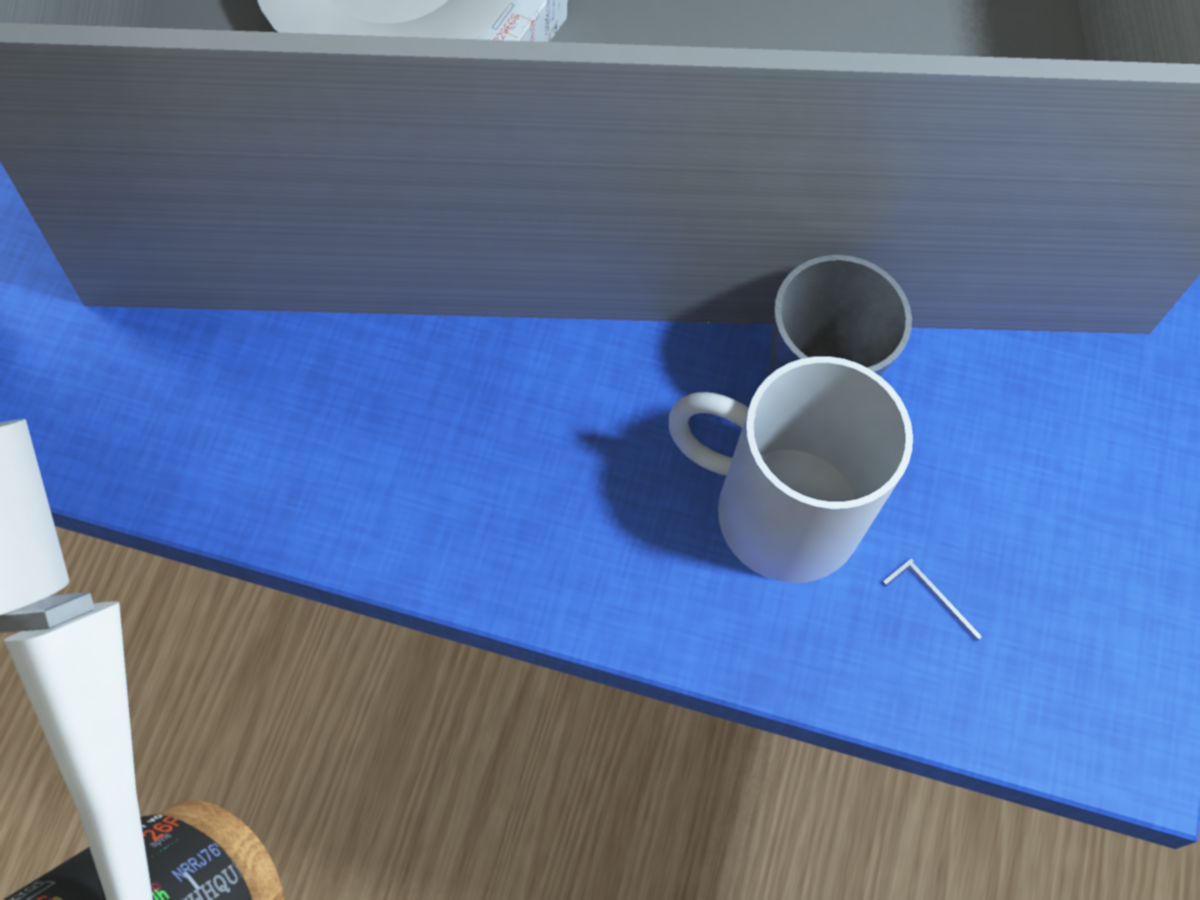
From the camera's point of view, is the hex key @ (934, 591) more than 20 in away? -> yep
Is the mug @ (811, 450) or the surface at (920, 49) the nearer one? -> the mug @ (811, 450)
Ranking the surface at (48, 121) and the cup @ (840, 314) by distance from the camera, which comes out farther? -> the cup @ (840, 314)
